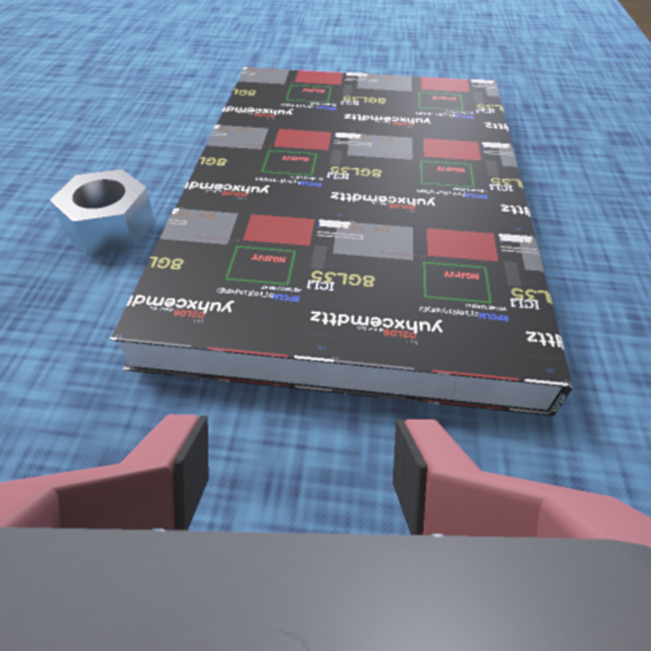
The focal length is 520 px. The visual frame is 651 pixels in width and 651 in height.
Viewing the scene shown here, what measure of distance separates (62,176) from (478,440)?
0.261 meters

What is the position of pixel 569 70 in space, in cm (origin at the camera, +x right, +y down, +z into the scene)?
(18.2, -19.1, 40.0)

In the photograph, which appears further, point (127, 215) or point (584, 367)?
point (127, 215)

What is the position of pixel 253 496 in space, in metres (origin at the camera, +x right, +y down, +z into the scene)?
(-0.024, 0.057, 0.169)

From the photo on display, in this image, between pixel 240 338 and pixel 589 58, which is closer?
pixel 240 338

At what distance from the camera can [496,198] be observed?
0.830 ft

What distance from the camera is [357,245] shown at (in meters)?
0.227

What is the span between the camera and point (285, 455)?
0.179 metres

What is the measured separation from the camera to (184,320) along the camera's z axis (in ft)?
0.638

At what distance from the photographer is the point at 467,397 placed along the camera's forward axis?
194 millimetres

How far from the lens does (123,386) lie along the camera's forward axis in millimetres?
197

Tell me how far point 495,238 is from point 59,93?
0.316 meters

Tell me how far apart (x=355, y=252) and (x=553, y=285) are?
0.307 ft

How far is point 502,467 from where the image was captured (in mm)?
179

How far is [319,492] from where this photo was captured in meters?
0.171

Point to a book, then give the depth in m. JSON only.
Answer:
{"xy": [354, 249], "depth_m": 0.225}

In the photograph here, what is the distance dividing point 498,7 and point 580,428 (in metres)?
0.452

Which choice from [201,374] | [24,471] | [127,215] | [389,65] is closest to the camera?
[24,471]

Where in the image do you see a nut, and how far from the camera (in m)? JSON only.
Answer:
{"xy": [106, 222], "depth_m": 0.237}
